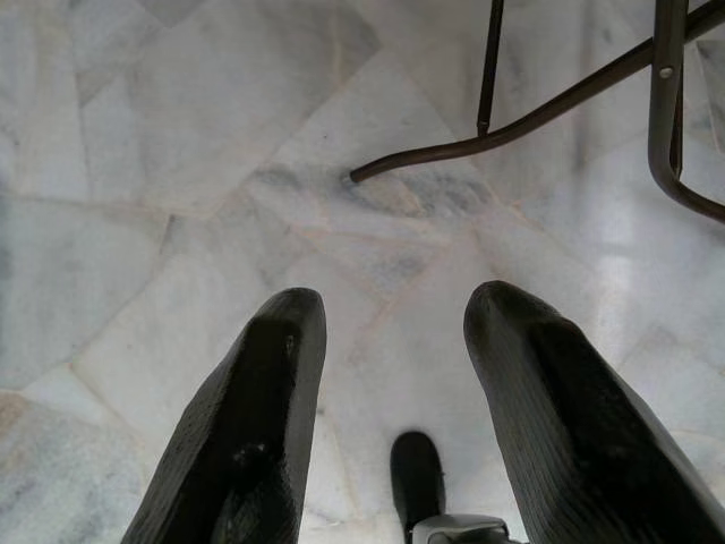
How far does the camera sit from the point at (264, 70)? Use meters. Roughly is fine. Reply in plain English. Roughly 0.85 metres from the viewpoint.
I want to know how far the point at (253, 35) is from the camera. Use meters. Roughly is fine. Reply in plain English. 0.86 metres.
So how far away from us is the point at (88, 111) in this picture? Use meters. Roughly is fine. Reply in plain English. Depth: 0.84 metres.
Depth estimate for the point at (185, 151), please. Use meters. Roughly is fine. Reply in plain English. Roughly 0.81 metres from the viewpoint.
The point at (40, 239): less than 1.4 metres from camera? Reply YES or NO. YES
what is distance of the point at (37, 292) to the camera
Use meters. Roughly is fine. Reply in plain English. Around 0.76 metres.
